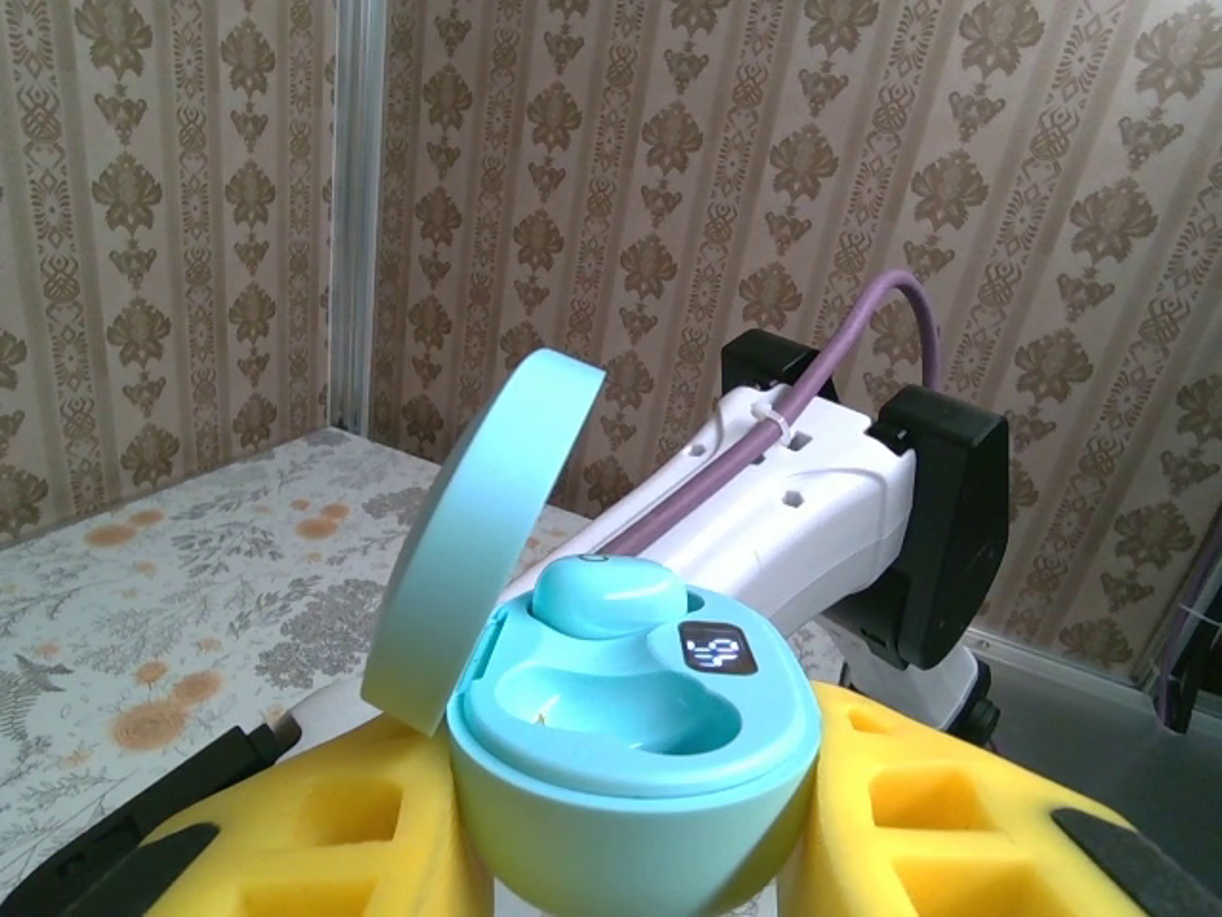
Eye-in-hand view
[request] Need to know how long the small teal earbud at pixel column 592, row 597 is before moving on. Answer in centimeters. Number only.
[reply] 2.0
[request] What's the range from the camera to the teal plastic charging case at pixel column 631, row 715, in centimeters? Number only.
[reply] 8.0
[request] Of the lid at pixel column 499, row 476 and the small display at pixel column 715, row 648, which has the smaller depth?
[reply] lid
